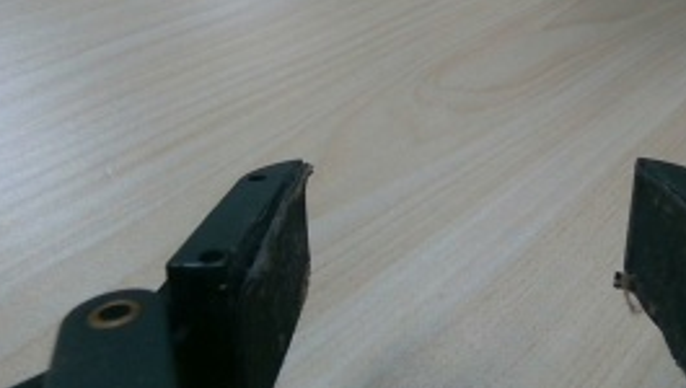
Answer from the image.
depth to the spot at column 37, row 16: 250 millimetres.
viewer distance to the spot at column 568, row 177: 176 millimetres.
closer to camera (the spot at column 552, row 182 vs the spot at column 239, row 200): The spot at column 239, row 200.
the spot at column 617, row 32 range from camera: 241 millimetres.
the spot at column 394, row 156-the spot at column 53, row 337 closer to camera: The spot at column 53, row 337.
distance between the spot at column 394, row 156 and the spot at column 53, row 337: 104 millimetres.
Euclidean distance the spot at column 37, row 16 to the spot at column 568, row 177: 225 millimetres.
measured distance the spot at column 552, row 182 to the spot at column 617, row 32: 114 millimetres.
